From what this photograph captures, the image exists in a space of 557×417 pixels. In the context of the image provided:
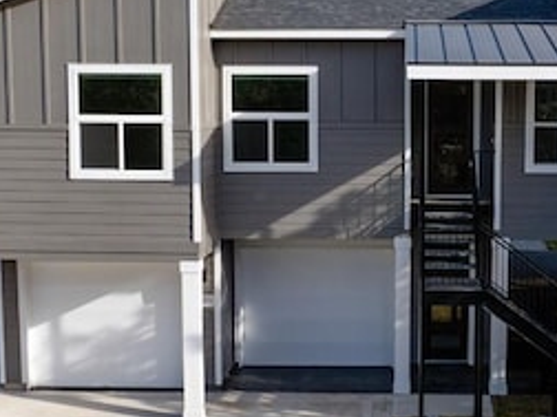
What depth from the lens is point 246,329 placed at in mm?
14735

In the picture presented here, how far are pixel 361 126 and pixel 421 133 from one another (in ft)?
3.19

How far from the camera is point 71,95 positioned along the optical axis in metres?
12.2

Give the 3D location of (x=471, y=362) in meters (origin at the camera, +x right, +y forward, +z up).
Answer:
(3.05, 14.32, -2.44)

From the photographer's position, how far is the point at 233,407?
515 inches

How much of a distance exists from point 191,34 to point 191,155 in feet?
5.02

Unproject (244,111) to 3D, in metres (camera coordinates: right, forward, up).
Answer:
(-0.46, 13.09, 1.36)

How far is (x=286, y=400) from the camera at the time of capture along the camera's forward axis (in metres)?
13.2

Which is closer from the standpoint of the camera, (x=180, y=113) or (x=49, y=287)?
(x=180, y=113)

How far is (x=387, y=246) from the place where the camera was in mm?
14118

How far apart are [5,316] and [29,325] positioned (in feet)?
1.22

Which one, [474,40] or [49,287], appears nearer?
[474,40]

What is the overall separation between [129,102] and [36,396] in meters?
4.69

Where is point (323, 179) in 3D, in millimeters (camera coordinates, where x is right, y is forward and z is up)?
(648, 12999, 404)

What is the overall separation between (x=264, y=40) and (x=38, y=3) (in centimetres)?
292

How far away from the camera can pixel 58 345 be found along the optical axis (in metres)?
14.2

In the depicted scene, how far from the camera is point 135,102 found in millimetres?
12133

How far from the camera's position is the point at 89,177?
12.2m

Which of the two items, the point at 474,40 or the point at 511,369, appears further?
the point at 511,369

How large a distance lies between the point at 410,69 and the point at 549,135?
307 cm

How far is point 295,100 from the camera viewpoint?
1301cm
